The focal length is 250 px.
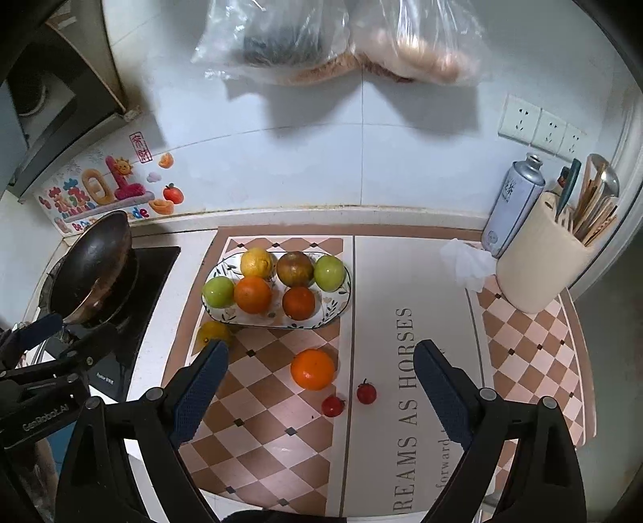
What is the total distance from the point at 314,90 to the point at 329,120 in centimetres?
6.2

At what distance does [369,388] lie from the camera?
31.9cm

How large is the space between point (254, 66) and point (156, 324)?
48.8 cm

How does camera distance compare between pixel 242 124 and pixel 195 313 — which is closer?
pixel 242 124

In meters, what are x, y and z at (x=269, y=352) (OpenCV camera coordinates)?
(-0.082, 0.128, 0.386)

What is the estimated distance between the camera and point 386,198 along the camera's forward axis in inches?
19.30

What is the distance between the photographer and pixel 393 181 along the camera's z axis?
454mm

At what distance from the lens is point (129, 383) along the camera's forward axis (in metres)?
0.35

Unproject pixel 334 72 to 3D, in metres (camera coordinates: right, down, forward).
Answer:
(0.021, -0.280, 0.261)

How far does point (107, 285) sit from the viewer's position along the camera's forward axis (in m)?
0.34

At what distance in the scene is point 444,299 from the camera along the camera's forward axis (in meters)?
0.41

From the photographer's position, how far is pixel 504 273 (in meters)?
0.39

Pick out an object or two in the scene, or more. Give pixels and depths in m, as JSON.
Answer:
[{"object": "metal can", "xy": [512, 205], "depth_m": 0.357}, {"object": "full plate", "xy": [345, 298], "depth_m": 0.406}, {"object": "checkered mat", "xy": [257, 406], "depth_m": 0.332}, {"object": "orange", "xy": [312, 369], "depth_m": 0.318}]

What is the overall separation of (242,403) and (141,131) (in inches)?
22.09

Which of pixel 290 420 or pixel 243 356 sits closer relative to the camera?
pixel 290 420

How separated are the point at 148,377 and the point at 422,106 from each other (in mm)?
687

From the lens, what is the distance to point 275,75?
0.876 ft
